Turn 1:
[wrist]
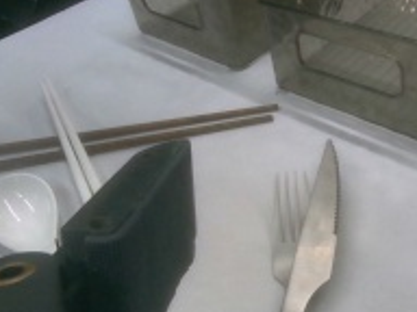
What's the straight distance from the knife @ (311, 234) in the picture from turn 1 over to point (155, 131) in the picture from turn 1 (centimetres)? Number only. 17.0
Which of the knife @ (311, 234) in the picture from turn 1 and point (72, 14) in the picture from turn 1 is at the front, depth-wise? knife @ (311, 234) in the picture from turn 1
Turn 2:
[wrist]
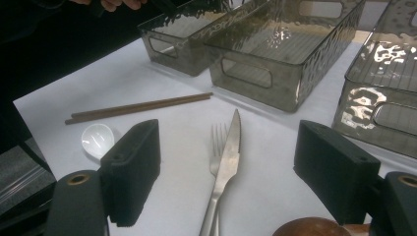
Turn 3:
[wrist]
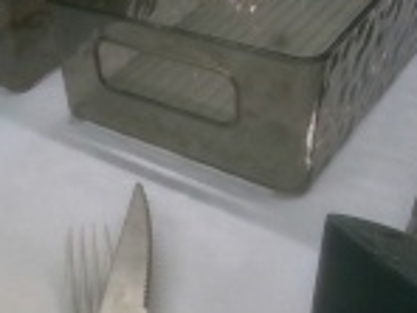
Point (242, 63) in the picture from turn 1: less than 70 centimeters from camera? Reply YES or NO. YES
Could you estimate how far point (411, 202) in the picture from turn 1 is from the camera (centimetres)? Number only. 26.1
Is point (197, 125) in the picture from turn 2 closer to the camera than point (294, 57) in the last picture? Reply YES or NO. NO
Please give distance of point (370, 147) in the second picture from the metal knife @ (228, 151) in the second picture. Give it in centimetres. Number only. 15.6
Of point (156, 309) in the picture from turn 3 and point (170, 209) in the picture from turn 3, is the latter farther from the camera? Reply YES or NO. YES
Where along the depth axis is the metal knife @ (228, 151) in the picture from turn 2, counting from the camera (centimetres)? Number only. 24.3
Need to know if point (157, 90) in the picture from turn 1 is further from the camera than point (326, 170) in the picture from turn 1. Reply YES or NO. YES
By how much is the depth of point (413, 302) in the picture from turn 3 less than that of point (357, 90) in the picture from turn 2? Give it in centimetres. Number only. 12.5
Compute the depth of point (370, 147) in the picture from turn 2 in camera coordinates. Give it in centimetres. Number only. 23.5
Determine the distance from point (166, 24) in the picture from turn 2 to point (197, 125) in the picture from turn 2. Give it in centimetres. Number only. 29.0
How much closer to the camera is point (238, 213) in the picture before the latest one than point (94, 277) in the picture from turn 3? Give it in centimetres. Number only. 6.4
